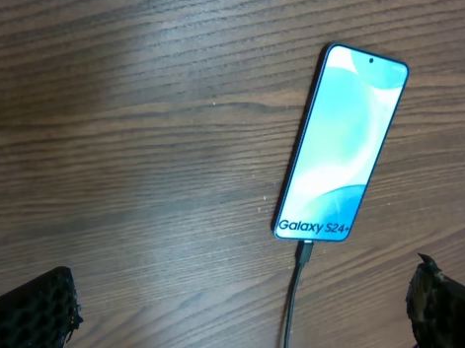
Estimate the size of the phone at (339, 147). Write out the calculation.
True size ≈ 15.6 cm
Edge pixels: (312, 240), (368, 52)
Size in the image = √((368 − 312)² + (240 − 52)²) = 196 px
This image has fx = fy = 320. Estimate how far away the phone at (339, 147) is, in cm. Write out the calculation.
Distance = focal length × true size ÷ size in the image = 320 × 15.6 ÷ 196 = 25.5 cm
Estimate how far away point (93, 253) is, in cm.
23.6
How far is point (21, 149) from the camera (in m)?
0.198
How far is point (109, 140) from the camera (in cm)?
21.0
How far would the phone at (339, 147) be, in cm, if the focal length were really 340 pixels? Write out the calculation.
Distance = focal length × true size ÷ size in the image = 340 × 15.6 ÷ 196 = 27.1 cm
